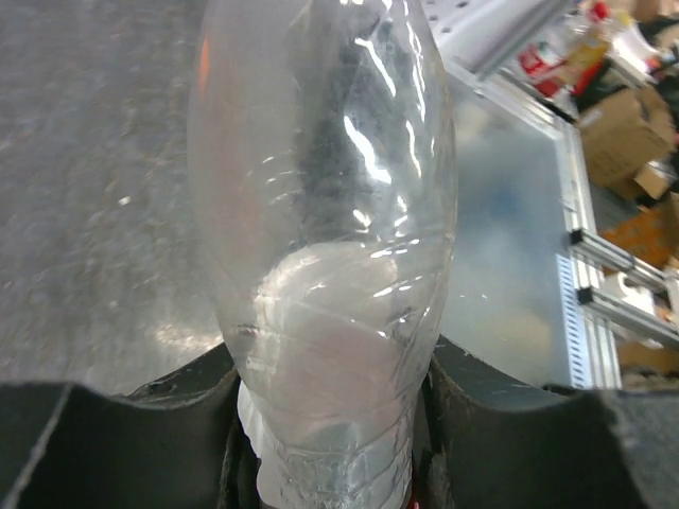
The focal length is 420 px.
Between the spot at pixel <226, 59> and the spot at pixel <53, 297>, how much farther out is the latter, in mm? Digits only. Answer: 247
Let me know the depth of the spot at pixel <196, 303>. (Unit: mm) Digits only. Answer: 380
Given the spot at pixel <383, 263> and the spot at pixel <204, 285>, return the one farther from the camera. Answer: spot at pixel <204, 285>
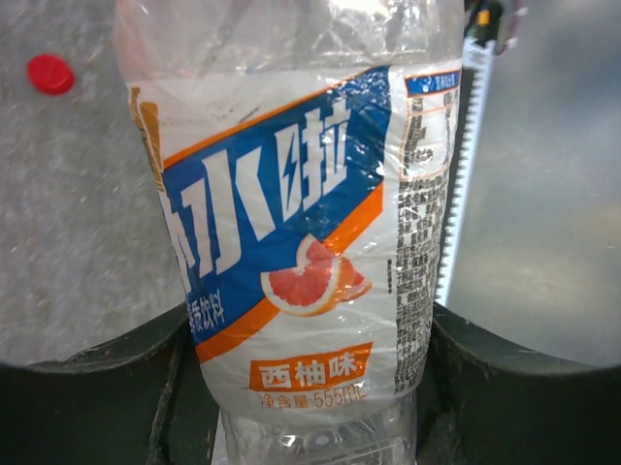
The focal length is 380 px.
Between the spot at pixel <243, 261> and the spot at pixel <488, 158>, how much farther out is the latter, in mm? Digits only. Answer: 353
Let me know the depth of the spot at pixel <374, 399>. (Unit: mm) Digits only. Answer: 79
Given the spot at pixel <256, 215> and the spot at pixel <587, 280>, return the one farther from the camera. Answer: spot at pixel <587, 280>
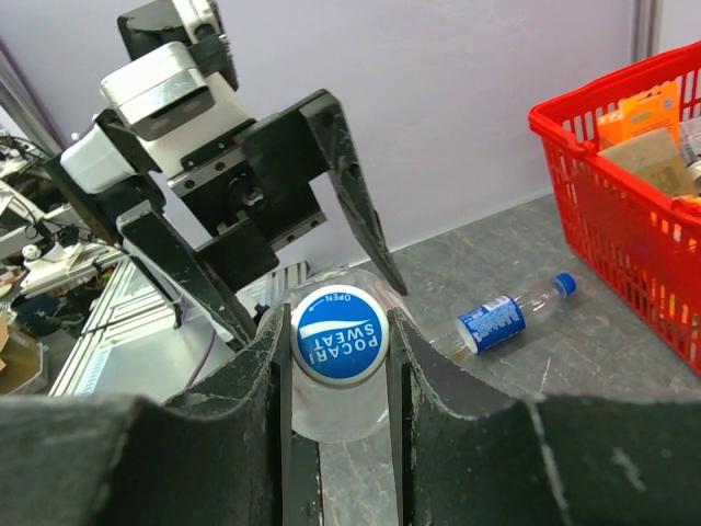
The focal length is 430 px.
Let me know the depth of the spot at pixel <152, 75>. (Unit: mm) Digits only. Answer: 190
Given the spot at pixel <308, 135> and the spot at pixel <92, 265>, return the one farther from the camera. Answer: spot at pixel <92, 265>
